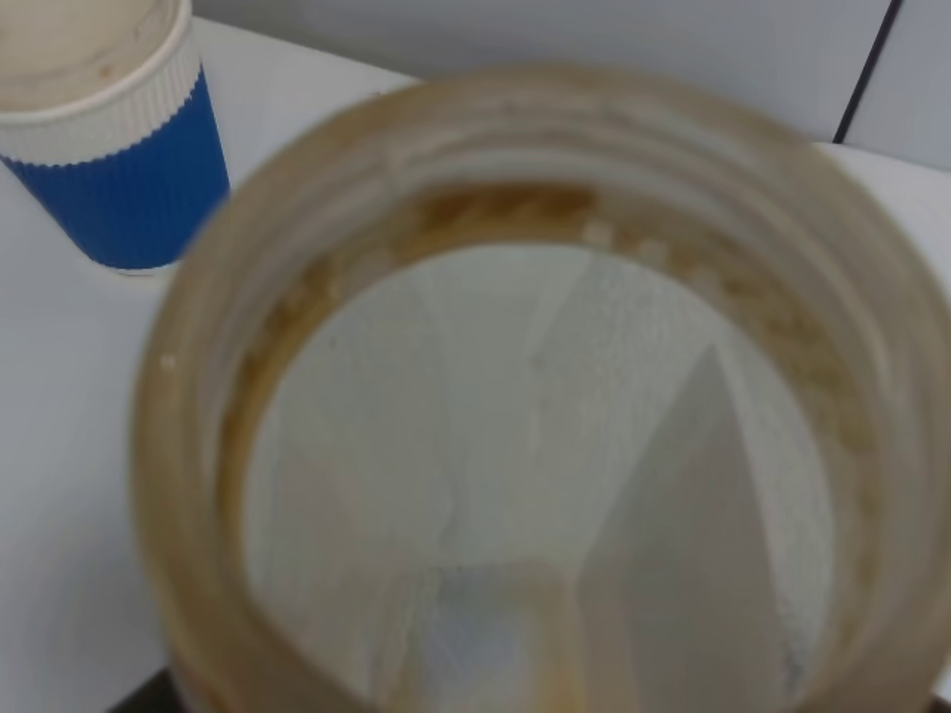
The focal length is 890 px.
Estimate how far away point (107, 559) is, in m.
0.272
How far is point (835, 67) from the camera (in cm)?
33.1
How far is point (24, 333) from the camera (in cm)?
31.9
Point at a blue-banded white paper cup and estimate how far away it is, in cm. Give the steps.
Position in the image: (124, 162)
Opposite edges: (49, 210), (208, 99)
Size in pixels = √((208 - 49)² + (210 - 99)²) = 194 px
Physical size ≈ 6.3 cm
Distance from the camera = focal length × physical size / size in pixels = 890 × 6.3 / 194 = 28.9 cm
